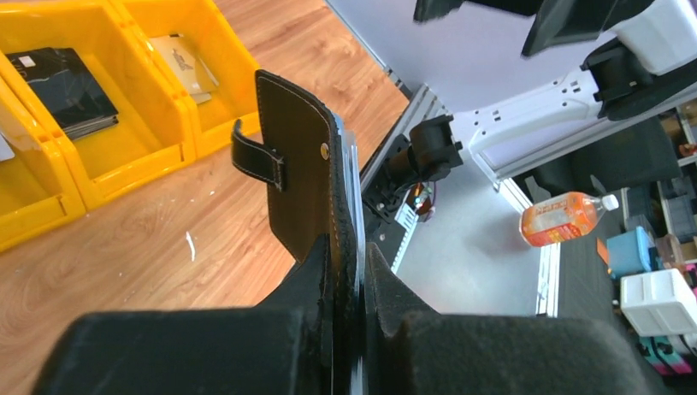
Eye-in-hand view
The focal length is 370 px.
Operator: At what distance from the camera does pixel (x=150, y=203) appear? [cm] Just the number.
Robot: 40.4
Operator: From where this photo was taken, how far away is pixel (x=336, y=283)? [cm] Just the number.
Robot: 10.0
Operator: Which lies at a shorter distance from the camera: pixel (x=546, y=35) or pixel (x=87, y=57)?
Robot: pixel (x=546, y=35)
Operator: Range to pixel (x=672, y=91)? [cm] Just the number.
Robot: 42.8
